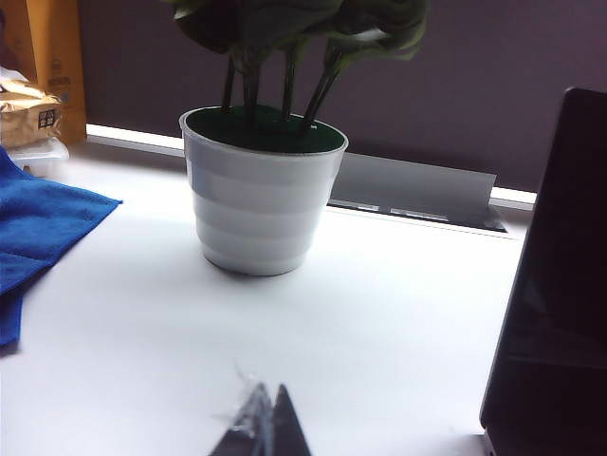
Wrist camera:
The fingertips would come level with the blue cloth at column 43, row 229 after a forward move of 30.7 cm.
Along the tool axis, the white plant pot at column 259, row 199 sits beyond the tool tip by 26.8 cm.
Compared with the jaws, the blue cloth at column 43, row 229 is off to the left.
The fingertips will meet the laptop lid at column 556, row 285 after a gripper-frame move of 14.1 cm to the right, 6.2 cm down and 12.8 cm forward.
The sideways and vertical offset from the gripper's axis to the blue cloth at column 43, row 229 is 25.9 cm to the left and 12.8 cm down.
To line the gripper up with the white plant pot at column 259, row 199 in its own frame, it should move 3.8 cm to the left and 7.7 cm down.
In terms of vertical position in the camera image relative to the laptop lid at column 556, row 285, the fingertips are further down.
